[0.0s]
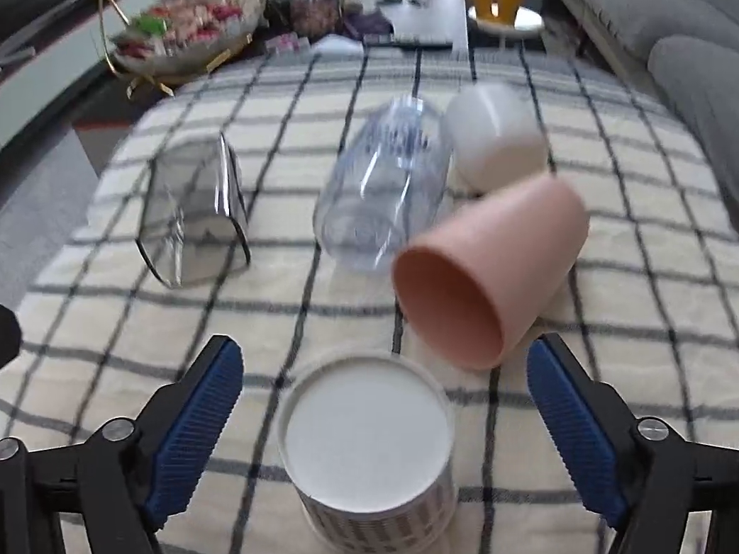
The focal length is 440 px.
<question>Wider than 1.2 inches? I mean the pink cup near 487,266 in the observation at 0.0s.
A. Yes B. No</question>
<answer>A</answer>
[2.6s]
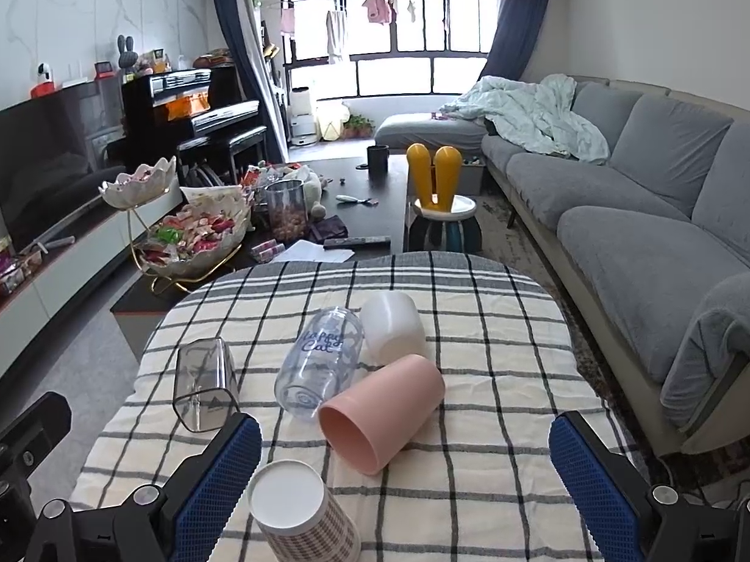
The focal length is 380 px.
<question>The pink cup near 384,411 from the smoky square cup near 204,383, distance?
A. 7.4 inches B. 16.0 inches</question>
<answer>A</answer>
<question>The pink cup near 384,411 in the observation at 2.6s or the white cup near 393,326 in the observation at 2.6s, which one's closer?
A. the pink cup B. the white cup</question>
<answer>A</answer>
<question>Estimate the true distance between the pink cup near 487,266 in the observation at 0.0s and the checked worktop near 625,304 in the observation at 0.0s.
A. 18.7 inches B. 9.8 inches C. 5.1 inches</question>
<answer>C</answer>
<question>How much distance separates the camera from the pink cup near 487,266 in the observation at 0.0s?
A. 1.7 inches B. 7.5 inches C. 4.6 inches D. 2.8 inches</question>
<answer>B</answer>
